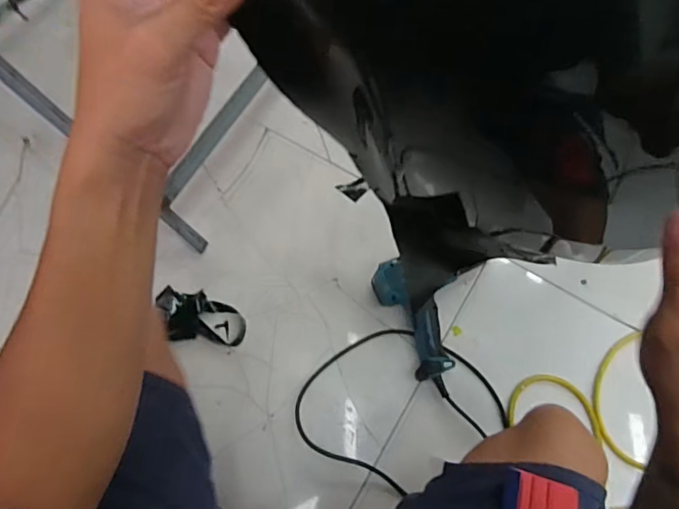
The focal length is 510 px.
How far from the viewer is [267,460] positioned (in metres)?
0.77

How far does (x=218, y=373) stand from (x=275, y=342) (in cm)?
10.5

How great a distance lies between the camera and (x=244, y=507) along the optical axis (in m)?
0.74

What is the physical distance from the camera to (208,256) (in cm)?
91.4

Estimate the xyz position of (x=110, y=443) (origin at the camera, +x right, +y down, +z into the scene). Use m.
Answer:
(-0.135, 0.111, 0.301)

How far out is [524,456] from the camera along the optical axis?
54.2 cm

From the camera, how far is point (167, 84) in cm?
22.4

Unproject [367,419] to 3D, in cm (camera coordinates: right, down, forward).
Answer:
(4.4, 26.5, 81.1)

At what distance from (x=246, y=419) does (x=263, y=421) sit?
0.03 m

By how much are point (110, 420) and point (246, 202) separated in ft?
2.30

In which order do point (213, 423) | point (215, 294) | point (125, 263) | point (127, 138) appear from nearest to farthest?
1. point (127, 138)
2. point (125, 263)
3. point (213, 423)
4. point (215, 294)

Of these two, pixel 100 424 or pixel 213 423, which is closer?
pixel 100 424

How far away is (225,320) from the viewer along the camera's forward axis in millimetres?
865

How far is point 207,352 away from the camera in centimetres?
85.1

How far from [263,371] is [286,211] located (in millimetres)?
299

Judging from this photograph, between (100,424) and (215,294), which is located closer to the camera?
(100,424)

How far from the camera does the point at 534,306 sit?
0.87 meters

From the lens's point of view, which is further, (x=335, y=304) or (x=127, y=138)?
(x=335, y=304)

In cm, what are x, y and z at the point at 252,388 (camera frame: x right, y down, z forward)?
(-14.2, 21.7, 82.6)

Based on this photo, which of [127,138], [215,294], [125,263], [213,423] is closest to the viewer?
[127,138]

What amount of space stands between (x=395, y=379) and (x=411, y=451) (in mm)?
113

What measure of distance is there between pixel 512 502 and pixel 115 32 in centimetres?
50.1

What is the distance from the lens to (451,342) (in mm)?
861
